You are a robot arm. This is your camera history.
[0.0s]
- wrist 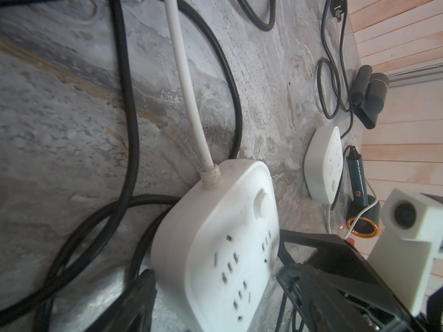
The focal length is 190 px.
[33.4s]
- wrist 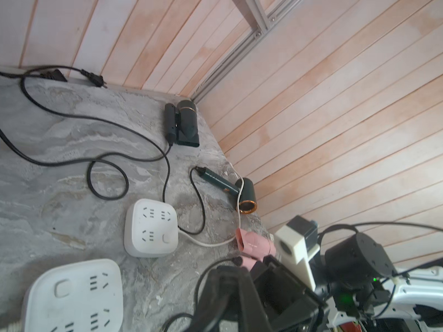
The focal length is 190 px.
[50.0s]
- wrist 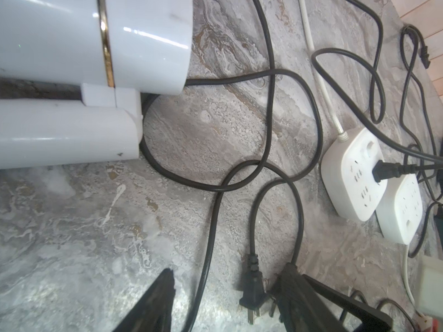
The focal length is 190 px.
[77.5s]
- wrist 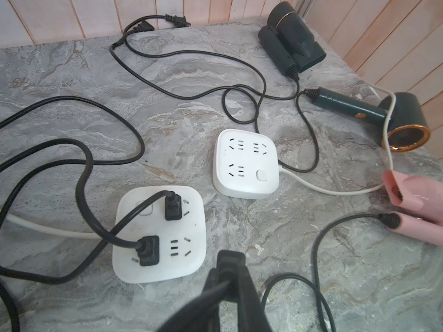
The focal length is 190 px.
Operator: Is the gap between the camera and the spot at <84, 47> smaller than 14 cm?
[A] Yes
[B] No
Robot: [B]
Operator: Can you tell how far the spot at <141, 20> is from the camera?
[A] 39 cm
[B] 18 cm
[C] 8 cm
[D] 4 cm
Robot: [A]
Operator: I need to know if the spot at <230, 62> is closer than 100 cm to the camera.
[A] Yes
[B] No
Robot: [A]
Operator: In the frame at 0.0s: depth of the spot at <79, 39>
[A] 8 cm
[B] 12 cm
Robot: [A]
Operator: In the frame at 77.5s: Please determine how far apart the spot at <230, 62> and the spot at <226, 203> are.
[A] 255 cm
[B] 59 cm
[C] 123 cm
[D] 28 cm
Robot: [D]
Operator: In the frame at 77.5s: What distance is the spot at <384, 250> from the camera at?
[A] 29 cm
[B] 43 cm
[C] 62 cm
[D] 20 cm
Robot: [A]
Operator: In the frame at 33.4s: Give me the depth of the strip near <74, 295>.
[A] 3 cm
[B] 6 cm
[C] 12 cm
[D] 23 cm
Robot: [D]
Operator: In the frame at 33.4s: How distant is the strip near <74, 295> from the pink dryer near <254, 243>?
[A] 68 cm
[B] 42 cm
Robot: [B]
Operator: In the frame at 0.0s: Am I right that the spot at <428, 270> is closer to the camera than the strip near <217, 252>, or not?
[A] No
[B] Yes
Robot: [A]
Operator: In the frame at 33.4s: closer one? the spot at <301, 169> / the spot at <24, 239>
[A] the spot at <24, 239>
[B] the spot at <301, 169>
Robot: [A]
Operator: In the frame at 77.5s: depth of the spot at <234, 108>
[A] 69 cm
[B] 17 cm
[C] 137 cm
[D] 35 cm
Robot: [D]
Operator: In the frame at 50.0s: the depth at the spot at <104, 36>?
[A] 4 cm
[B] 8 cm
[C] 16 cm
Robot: [B]
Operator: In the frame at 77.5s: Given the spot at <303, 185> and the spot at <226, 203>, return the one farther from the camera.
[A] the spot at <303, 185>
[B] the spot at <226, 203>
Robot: [A]
